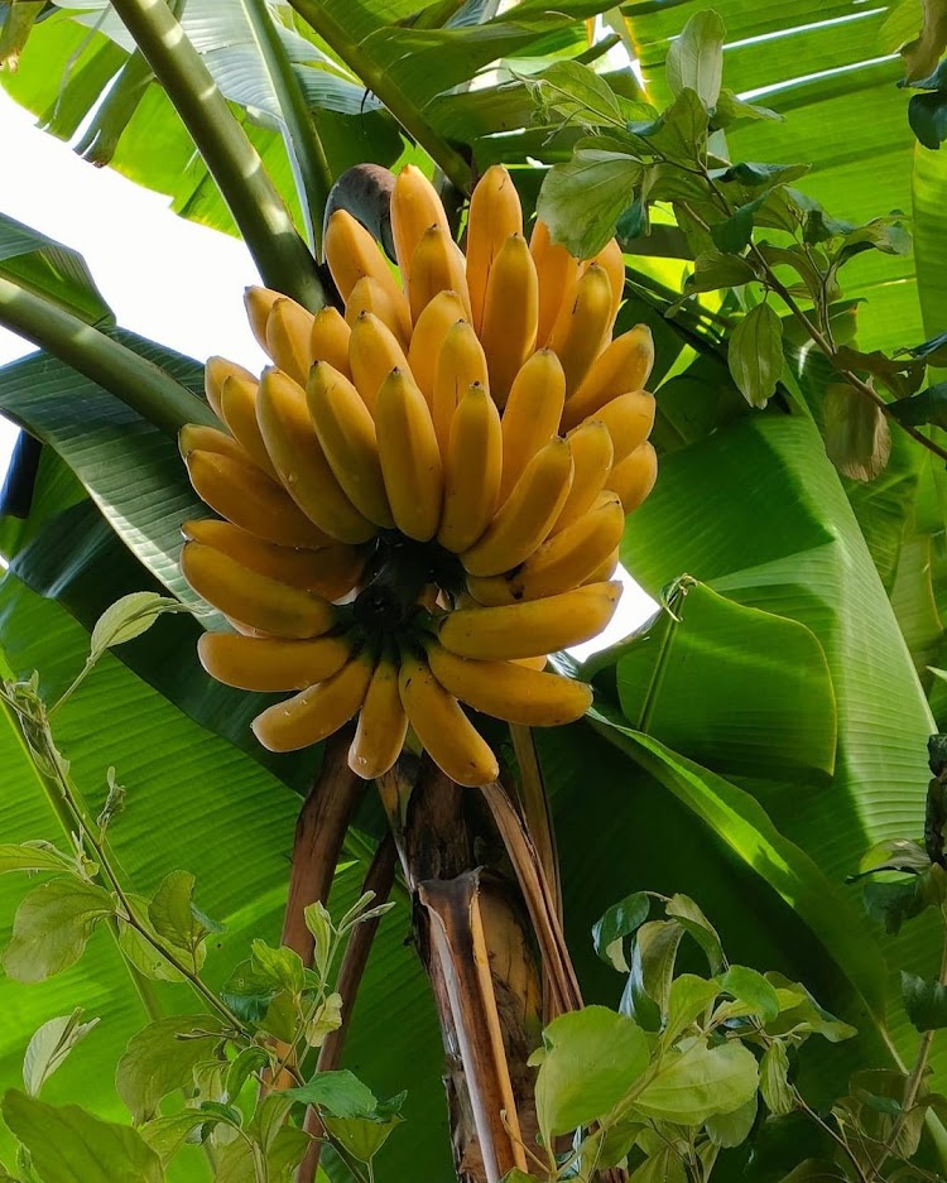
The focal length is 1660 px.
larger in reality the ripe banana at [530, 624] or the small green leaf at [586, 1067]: the ripe banana
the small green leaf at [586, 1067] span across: 51 millimetres
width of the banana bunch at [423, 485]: 308 millimetres
